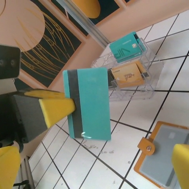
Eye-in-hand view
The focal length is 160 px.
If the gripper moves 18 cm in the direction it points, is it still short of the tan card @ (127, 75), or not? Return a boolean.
True
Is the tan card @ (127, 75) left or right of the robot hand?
Right.
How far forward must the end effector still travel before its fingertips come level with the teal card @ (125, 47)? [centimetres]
Approx. 33.2 cm.
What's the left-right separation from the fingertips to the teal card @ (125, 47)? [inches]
3.2 in right.
